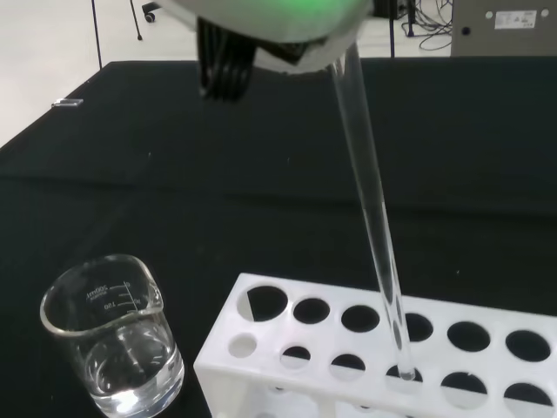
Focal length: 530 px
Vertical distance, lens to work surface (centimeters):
32.5
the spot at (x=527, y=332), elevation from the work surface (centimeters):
8.5
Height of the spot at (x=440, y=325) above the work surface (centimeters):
8.9
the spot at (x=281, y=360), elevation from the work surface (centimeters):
8.8
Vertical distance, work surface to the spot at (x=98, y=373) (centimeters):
4.9
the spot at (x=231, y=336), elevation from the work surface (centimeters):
8.9
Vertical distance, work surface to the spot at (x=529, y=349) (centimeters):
7.9
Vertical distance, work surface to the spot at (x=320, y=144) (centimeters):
0.0
